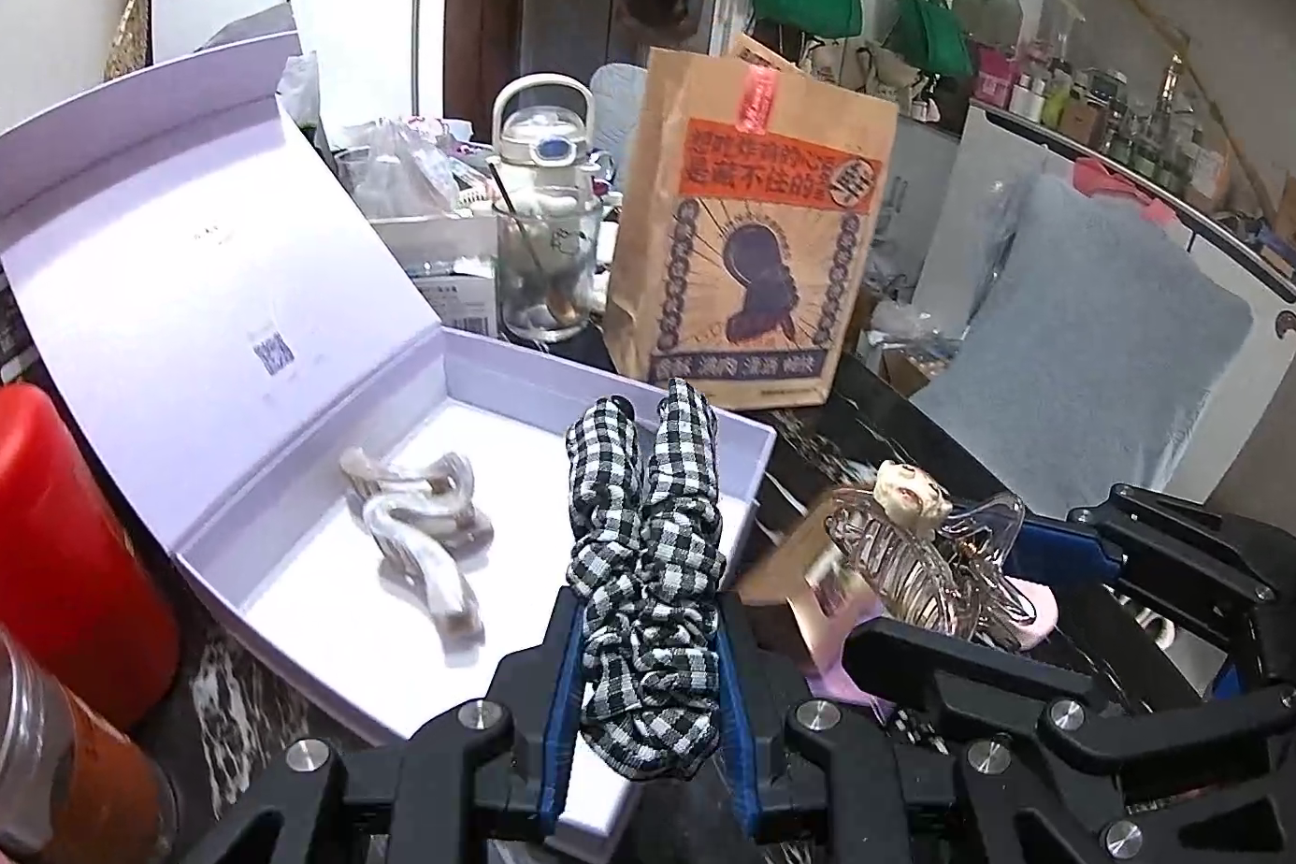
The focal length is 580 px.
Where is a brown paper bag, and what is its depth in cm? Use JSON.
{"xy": [744, 237], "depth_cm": 32.2}
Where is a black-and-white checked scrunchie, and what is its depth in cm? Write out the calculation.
Pixel: (651, 564)
Endpoints: (567, 584), (723, 576)
Span in pixels = sqrt((723 - 567)^2 + (584 - 576)^2) = 156 px
Physical span ≈ 3.1 cm
Depth = focal length * physical span / span in pixels = 580 * 3.1 / 156 = 11.5 cm
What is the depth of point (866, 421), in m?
0.419
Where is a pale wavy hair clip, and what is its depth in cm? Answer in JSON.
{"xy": [422, 526], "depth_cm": 26.3}
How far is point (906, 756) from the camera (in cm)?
7.1
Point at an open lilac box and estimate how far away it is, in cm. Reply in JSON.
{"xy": [291, 573], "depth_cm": 26.1}
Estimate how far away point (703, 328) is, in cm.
35.6
